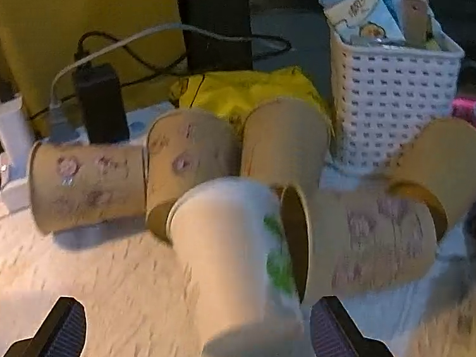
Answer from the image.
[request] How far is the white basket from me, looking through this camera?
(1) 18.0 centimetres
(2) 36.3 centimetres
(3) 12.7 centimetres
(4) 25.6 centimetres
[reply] (4) 25.6 centimetres
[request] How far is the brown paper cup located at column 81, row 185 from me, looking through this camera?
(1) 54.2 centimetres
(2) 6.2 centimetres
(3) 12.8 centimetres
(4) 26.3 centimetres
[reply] (4) 26.3 centimetres
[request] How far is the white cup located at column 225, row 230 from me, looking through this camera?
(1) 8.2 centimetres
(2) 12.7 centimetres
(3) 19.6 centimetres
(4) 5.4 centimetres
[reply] (3) 19.6 centimetres
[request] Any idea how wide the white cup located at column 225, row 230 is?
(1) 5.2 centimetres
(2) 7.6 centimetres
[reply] (1) 5.2 centimetres
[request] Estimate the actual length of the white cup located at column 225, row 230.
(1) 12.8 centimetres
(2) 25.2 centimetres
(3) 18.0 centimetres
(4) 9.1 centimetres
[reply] (4) 9.1 centimetres
